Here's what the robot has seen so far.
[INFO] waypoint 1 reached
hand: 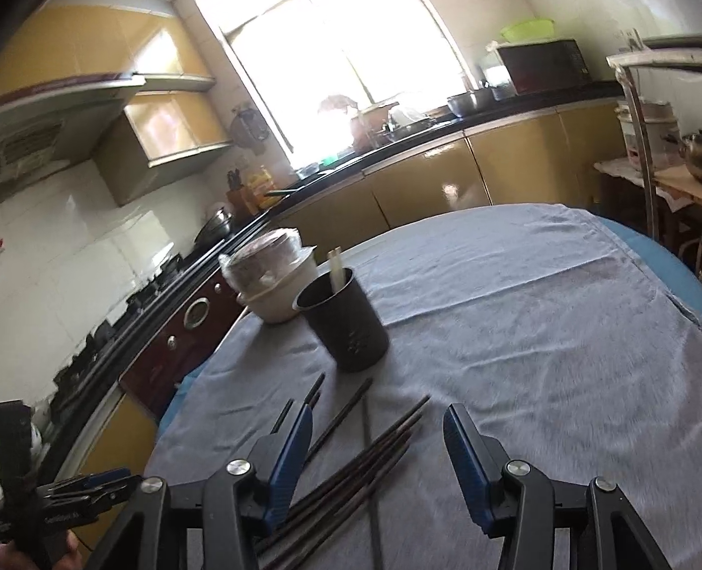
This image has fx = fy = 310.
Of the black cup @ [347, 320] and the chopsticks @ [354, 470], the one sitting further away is the black cup.
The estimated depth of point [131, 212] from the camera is 1207 millimetres.
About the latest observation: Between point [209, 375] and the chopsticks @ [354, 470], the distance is 445 millimetres.
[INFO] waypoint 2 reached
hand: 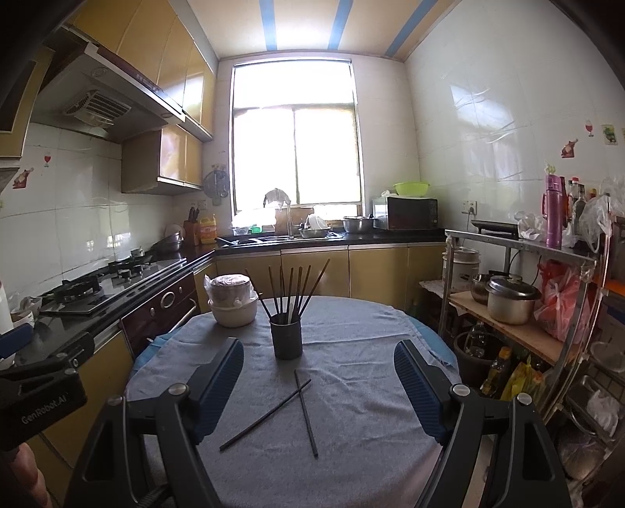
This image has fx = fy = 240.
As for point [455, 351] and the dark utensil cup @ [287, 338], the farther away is point [455, 351].
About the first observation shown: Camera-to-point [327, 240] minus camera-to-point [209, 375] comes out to 744 millimetres.
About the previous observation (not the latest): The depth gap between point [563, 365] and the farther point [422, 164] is 887 millimetres.
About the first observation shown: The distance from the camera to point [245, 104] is 1563 millimetres.
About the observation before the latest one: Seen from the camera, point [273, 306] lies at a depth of 566 millimetres.
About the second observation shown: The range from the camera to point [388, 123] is 1836 millimetres.
